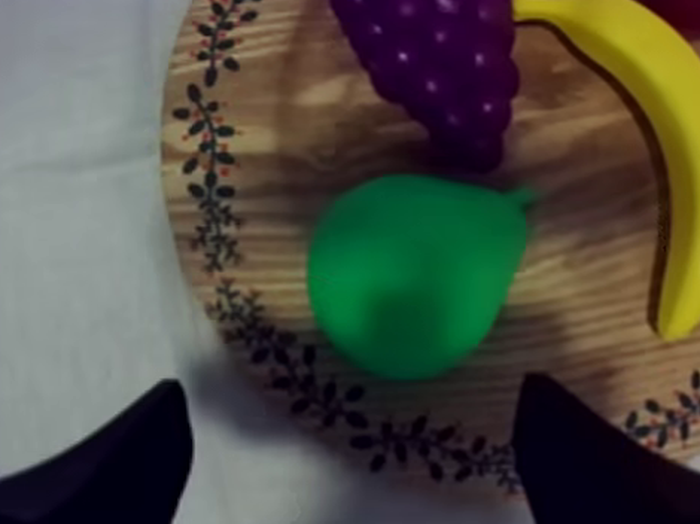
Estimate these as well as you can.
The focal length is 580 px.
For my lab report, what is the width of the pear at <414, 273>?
The physical width of the pear at <414, 273> comes out to 2.5 inches.
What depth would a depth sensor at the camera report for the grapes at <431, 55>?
From the lens, the grapes at <431, 55> is about 7.2 inches away.
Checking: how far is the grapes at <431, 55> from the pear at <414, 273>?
The estimated distance from the pear at <414, 273> to the grapes at <431, 55> is 2.9 inches.
